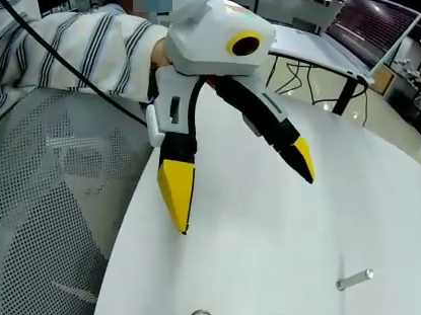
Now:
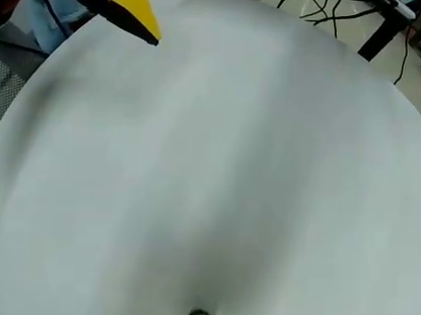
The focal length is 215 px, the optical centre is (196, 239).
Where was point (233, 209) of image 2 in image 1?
[334, 228]
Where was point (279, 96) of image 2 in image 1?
[325, 168]
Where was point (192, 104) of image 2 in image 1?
[296, 180]
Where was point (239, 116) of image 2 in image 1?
[317, 184]
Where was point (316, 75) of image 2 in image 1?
[332, 147]
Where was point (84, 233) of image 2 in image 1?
[276, 255]
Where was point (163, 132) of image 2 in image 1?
[292, 197]
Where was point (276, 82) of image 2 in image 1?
[320, 159]
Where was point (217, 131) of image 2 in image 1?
[312, 193]
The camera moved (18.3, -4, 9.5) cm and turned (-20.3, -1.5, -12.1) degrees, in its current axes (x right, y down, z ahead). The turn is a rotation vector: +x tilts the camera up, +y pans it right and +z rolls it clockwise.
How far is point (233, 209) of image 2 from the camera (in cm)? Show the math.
In image 1: (334, 228)
Lens distortion: too large to triangulate
Depth by eye ≈ 14.4 cm
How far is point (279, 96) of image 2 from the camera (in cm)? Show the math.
In image 1: (325, 168)
Lens distortion: too large to triangulate
Depth by eye ≈ 15.0 cm
